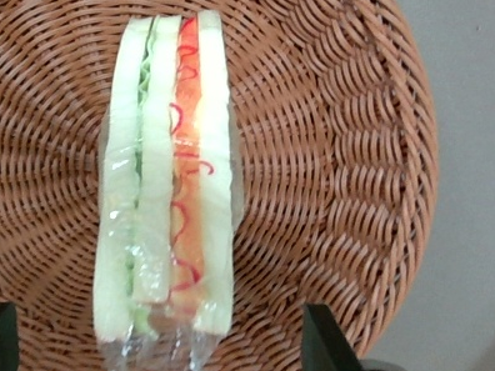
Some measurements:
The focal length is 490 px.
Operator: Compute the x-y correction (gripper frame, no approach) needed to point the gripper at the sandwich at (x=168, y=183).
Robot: 0.1 centimeters to the right / 4.1 centimeters up
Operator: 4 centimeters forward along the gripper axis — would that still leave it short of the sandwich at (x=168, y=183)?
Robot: No
